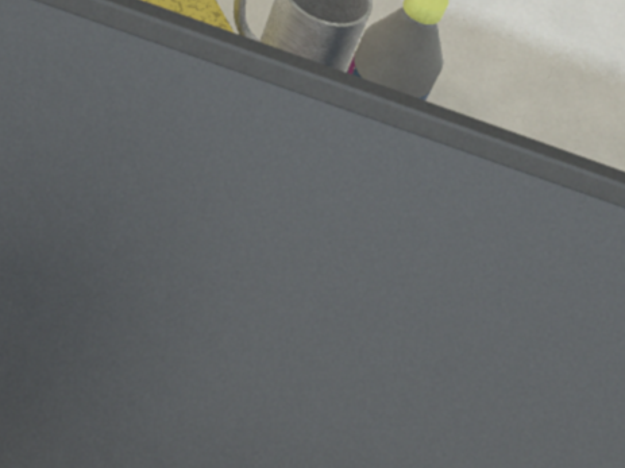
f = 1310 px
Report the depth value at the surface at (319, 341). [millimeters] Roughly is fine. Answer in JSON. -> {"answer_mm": 530}
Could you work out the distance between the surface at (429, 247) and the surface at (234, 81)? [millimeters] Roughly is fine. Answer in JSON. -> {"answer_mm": 98}
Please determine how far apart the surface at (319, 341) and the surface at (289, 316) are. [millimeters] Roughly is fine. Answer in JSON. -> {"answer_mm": 19}
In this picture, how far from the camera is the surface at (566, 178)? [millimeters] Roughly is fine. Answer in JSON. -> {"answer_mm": 441}
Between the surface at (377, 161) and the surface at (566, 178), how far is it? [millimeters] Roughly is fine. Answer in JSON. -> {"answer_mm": 64}
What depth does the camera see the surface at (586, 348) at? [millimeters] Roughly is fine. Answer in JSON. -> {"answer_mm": 504}
